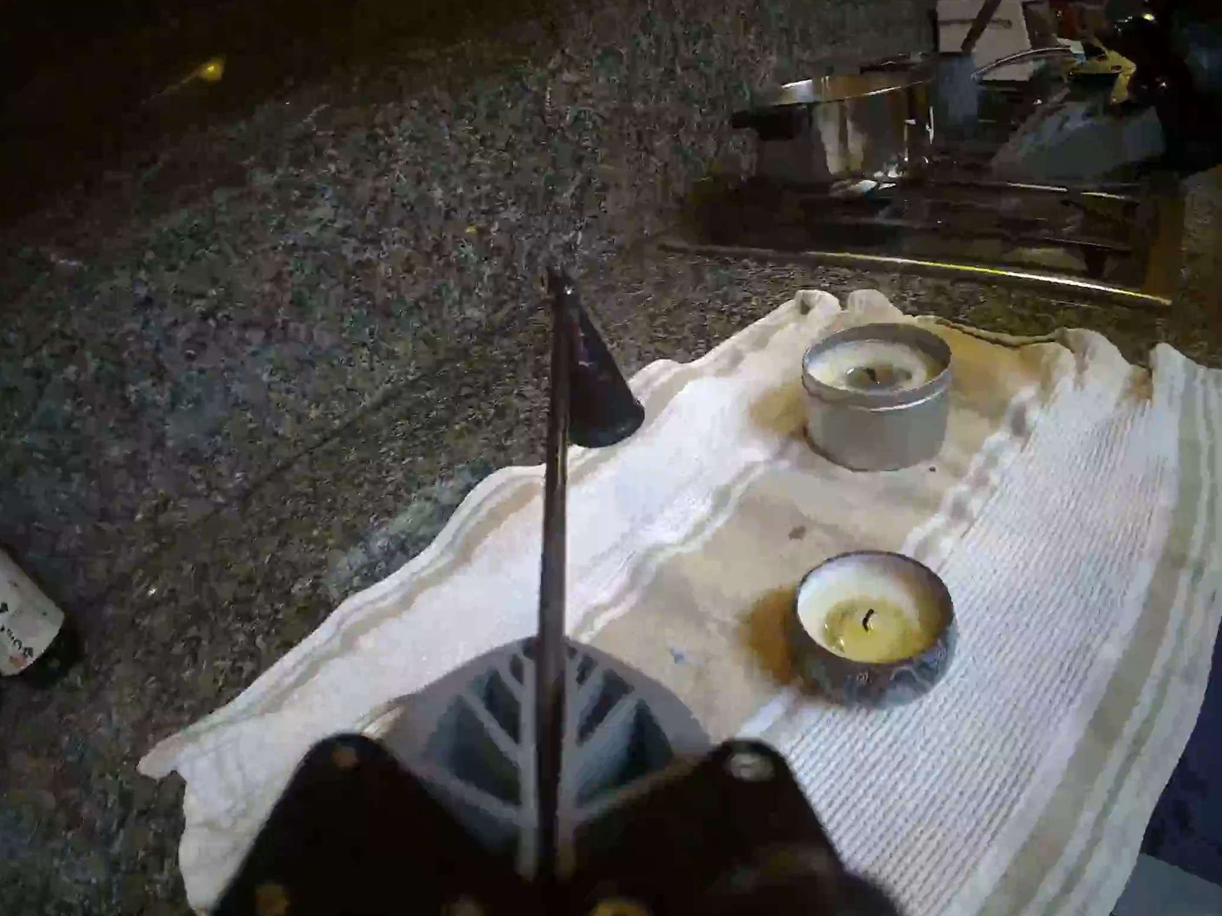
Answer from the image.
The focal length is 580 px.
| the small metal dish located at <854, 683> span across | 2.4 in |
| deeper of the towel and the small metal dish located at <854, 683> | the towel |
